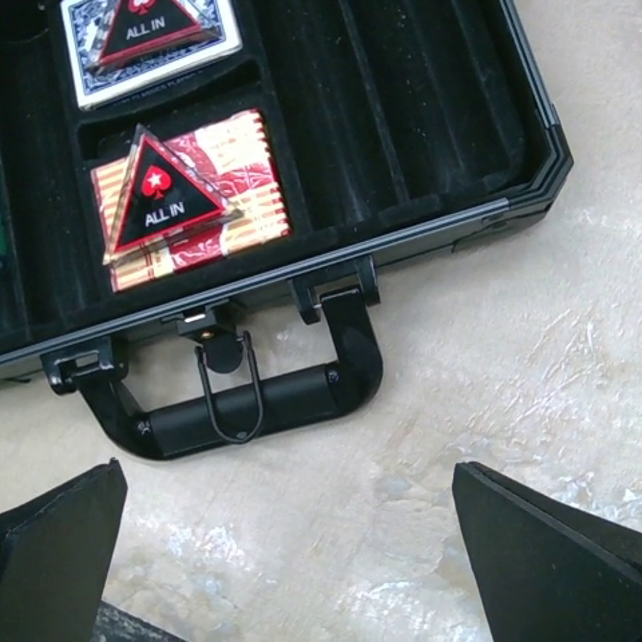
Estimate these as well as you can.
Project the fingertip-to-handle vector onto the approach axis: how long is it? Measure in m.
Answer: 0.088m in the pointing direction.
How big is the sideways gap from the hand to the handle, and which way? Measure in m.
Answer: Maybe 0.010m to the right.
